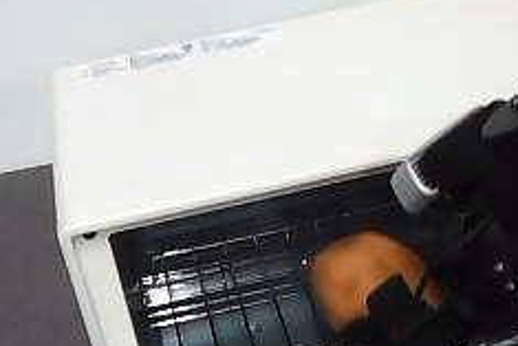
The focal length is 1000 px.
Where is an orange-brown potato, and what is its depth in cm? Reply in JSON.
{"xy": [351, 265], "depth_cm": 60.7}
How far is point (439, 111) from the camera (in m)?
0.607
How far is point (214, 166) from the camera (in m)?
0.597
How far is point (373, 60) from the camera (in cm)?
66.9
